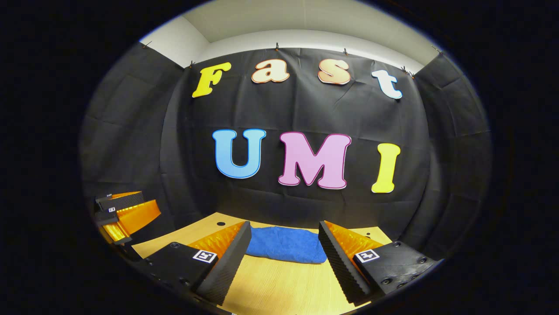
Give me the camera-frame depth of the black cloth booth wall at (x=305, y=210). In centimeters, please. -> 72.3 cm.
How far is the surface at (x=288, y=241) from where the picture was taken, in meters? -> 0.577 m.
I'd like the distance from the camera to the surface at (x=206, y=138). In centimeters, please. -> 78.4 cm.
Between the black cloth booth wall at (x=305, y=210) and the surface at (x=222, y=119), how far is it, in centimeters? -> 77.8 cm.
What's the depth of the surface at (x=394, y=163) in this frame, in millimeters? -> 578 mm.
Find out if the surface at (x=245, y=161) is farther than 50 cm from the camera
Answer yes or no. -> Yes.
